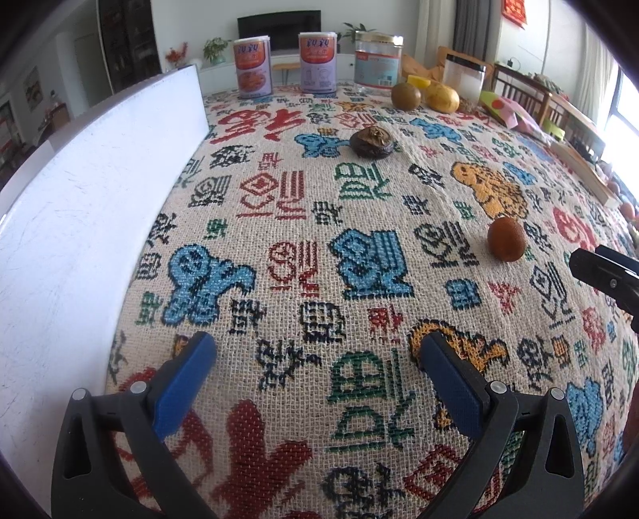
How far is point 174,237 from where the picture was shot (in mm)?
155

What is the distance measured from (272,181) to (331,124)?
13.4 cm

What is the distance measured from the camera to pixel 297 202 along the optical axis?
0.173 meters

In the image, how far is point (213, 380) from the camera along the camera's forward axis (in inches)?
3.96

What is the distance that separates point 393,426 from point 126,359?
0.470 feet

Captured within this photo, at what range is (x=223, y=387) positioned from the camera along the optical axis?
0.325 ft

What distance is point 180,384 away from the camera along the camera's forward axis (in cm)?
7.1

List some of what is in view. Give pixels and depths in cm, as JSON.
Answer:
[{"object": "woven tablecloth", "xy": [304, 208], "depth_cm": 16.9}]

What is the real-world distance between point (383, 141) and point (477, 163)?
0.125 meters

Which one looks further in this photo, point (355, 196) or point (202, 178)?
point (202, 178)

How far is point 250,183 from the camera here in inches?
7.45

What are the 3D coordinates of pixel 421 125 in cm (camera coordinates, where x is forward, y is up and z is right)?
(27.6, 19.0, 14.3)

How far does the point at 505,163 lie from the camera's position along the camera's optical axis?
23.5 cm

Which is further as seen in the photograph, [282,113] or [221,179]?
[282,113]

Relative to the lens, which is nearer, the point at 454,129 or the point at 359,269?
the point at 359,269

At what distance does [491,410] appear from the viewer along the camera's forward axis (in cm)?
5.2

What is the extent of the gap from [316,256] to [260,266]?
0.032 m

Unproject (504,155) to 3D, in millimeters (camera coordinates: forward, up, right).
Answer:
(248, 154, 264)
